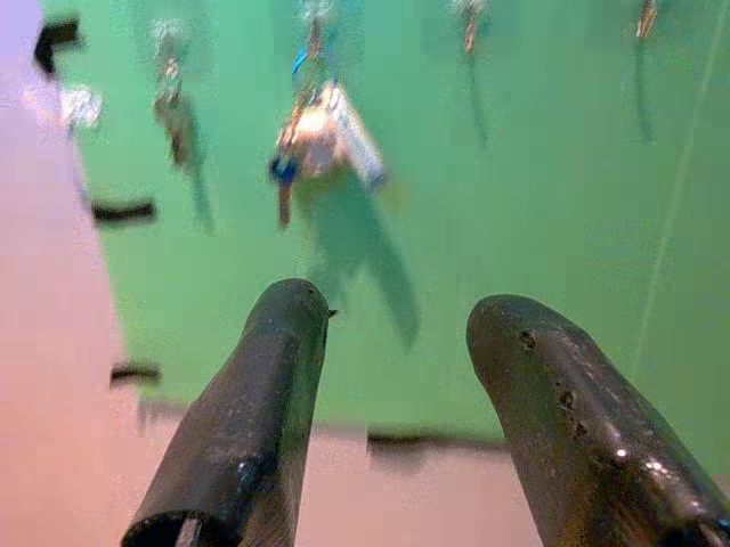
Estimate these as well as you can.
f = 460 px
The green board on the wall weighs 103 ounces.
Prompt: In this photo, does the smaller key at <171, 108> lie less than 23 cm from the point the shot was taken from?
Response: no

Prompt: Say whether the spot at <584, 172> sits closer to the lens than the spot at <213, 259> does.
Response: yes

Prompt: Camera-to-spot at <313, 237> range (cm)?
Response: 31.4

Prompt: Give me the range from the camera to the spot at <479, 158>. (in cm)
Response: 27.7

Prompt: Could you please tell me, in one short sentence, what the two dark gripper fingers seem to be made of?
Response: They seem to be made of a shiny black plastic or rubber-like material.

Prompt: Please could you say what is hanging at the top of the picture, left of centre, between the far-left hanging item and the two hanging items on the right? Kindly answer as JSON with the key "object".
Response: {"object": "bunch of keys with tags"}

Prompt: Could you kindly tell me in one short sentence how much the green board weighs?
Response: The green board weighs 103 ounces.

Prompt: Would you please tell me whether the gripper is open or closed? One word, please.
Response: Open

